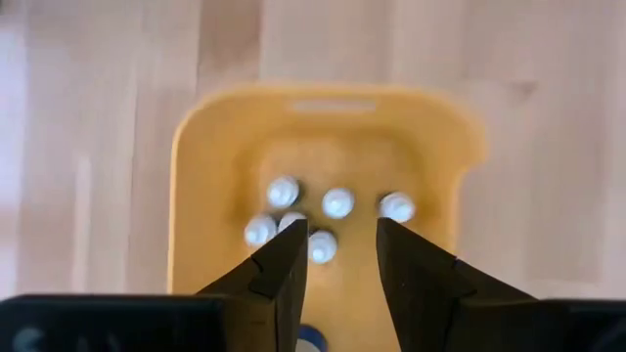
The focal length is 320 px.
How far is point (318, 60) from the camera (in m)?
0.22
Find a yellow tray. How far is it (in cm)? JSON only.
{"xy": [377, 141], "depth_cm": 21.2}
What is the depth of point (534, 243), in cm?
20.7
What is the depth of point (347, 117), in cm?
17.5
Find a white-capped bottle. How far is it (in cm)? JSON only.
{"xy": [396, 206], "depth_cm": 17.8}
